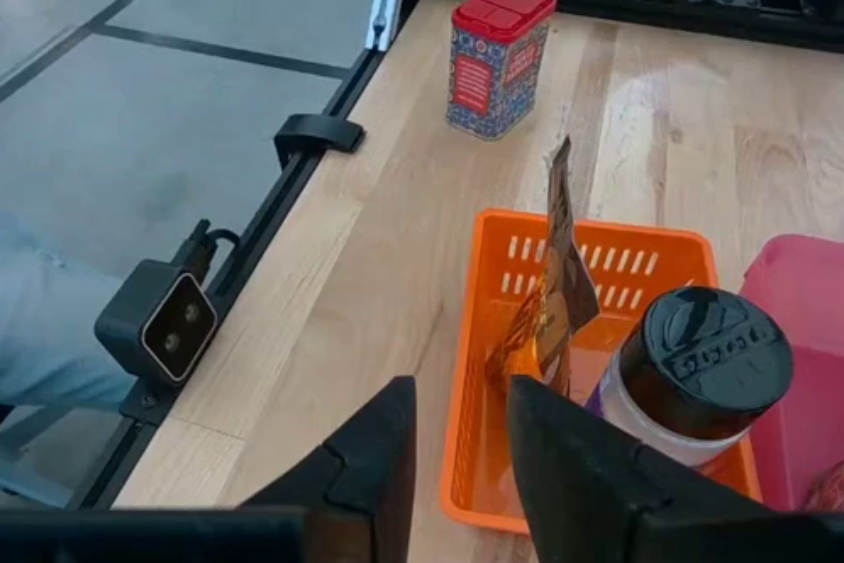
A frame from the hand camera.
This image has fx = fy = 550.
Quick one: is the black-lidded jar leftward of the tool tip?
No
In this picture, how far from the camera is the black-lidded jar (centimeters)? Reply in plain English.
The black-lidded jar lies at roughly 15.2 cm from the camera.
